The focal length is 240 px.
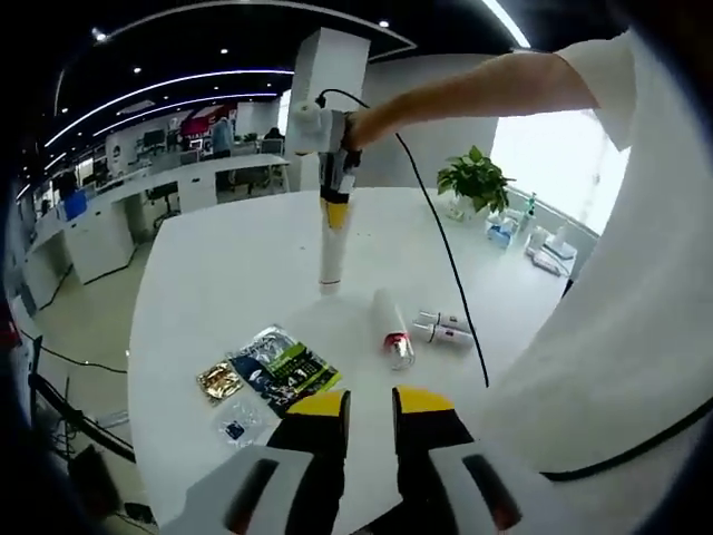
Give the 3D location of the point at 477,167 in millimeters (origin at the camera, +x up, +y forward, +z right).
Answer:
(551, 943, 529)

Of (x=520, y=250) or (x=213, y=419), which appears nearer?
(x=213, y=419)

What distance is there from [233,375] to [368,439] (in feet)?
0.73

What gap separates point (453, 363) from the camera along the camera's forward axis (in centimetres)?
38.2

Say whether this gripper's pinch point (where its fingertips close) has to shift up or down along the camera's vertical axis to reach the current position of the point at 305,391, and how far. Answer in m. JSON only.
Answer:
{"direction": "down", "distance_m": 0.107}

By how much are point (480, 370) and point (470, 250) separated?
53.3 cm

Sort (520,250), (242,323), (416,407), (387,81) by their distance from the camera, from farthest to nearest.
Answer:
(387,81)
(520,250)
(242,323)
(416,407)

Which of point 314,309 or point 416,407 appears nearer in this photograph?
point 416,407

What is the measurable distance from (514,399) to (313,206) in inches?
37.07

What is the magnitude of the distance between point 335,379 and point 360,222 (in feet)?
2.08

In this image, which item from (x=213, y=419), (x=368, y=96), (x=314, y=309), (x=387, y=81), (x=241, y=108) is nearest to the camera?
(x=213, y=419)

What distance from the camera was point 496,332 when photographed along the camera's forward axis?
0.46m

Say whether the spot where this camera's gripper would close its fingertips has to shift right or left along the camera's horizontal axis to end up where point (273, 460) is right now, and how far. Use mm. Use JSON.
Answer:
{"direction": "left", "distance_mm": 27}

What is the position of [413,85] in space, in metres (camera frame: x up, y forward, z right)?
(2.649, 2.285, 0.628)

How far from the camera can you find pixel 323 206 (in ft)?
1.20

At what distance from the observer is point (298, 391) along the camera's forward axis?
0.998ft

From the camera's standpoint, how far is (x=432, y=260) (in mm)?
687

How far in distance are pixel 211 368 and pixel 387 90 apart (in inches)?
149.99

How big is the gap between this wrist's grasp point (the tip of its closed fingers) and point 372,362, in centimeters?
25.8

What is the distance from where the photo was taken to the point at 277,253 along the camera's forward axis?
0.60 metres

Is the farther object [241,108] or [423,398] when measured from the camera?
[241,108]

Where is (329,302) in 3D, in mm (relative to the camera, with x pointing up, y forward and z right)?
(-40, 473, -77)

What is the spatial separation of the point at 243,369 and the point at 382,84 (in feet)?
12.87

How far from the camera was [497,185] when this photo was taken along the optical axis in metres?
0.92

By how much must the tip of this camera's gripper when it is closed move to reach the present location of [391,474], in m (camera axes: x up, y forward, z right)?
(-0.189, 0.098, 0.033)

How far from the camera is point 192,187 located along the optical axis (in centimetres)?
160.0

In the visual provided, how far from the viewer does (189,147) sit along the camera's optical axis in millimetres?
2901
